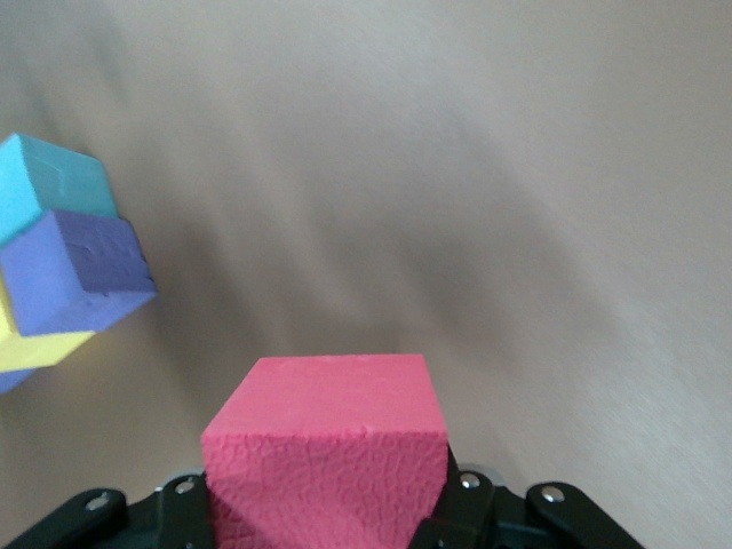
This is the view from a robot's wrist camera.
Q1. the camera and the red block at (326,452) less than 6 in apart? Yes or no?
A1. Yes.

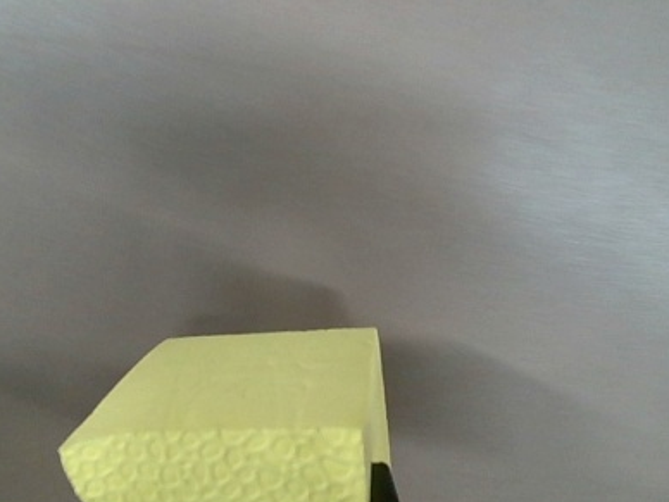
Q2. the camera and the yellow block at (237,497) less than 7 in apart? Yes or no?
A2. Yes.

